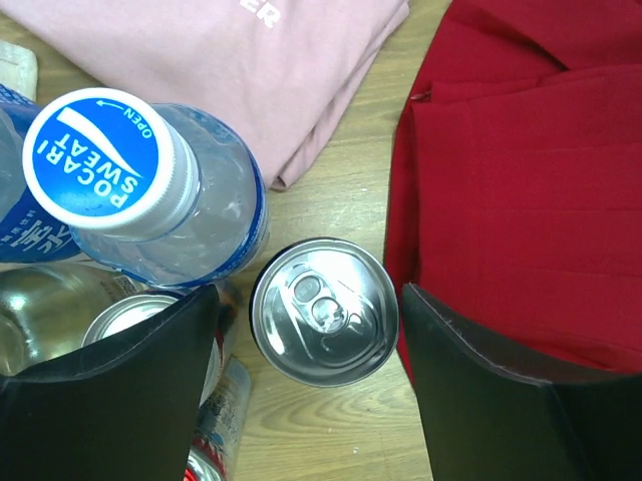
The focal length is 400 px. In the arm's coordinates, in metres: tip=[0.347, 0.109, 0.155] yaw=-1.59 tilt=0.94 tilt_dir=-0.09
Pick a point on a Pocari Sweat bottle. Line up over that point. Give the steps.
Pocari Sweat bottle: pixel (101, 165)
Spot straight below the gripper: (307, 294)
Error right in the picture ≈ -0.045 m
Error up in the picture ≈ 0.030 m
Picture right, in the arm's axes = (cos(yaw), sin(yaw)) = (cos(-1.59), sin(-1.59)) = (-0.019, -1.000)
Picture up, in the arm's axes = (-sin(yaw), cos(yaw)) = (1.000, -0.019)
Move = error right × picture right + error up × picture up = -0.045 × (-0.019, -1.000) + 0.030 × (1.000, -0.019) = (0.031, 0.044) m
New position = tip + move = (0.347, 0.109) + (0.031, 0.044) = (0.378, 0.153) m
Distance to move = √(0.031² + 0.044²) = 0.054 m
Lined up to begin with (within 0.02 m)? 0.054 ≥ 0.02, so no
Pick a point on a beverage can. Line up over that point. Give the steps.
Beverage can: pixel (323, 312)
Spot straight below the gripper: (307, 294)
Error right in the picture ≈ 0.005 m
Error up in the picture ≈ -0.006 m
Picture right, in the arm's axes = (cos(yaw), sin(yaw)) = (cos(-1.59), sin(-1.59)) = (-0.019, -1.000)
Picture up, in the arm's axes = (-sin(yaw), cos(yaw)) = (1.000, -0.019)
Move = error right × picture right + error up × picture up = 0.005 × (-0.019, -1.000) + (-0.006) × (1.000, -0.019) = (-0.006, -0.005) m
New position = tip + move = (0.347, 0.109) + (-0.006, -0.005) = (0.341, 0.104) m
Distance to move = √((-0.006)² + (-0.005)²) = 0.008 m
Lined up to begin with (within 0.02 m)? 0.008 < 0.02, so yes
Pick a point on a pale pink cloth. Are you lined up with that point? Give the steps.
Pale pink cloth: pixel (232, 60)
Spot straight below the gripper: (307, 294)
Error right in the picture ≈ -0.044 m
Error up in the picture ≈ 0.151 m
Picture right, in the arm's axes = (cos(yaw), sin(yaw)) = (cos(-1.59), sin(-1.59)) = (-0.019, -1.000)
Picture up, in the arm's axes = (-sin(yaw), cos(yaw)) = (1.000, -0.019)
Move = error right × picture right + error up × picture up = -0.044 × (-0.019, -1.000) + 0.151 × (1.000, -0.019) = (0.152, 0.041) m
New position = tip + move = (0.347, 0.109) + (0.152, 0.041) = (0.499, 0.150) m
Distance to move = √(0.152² + 0.041²) = 0.157 m
Lined up (within 0.02 m)? 0.157 ≥ 0.02, so no
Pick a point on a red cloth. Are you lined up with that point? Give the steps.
Red cloth: pixel (532, 170)
Spot straight below the gripper: (307, 294)
Error right in the picture ≈ 0.165 m
Error up in the picture ≈ 0.076 m
Picture right, in the arm's axes = (cos(yaw), sin(yaw)) = (cos(-1.59), sin(-1.59)) = (-0.019, -1.000)
Picture up, in the arm's axes = (-sin(yaw), cos(yaw)) = (1.000, -0.019)
Move = error right × picture right + error up × picture up = 0.165 × (-0.019, -1.000) + 0.076 × (1.000, -0.019) = (0.073, -0.166) m
New position = tip + move = (0.347, 0.109) + (0.073, -0.166) = (0.420, -0.057) m
Distance to move = √(0.073² + (-0.166)²) = 0.181 m
Lined up (within 0.02 m)? 0.181 ≥ 0.02, so no
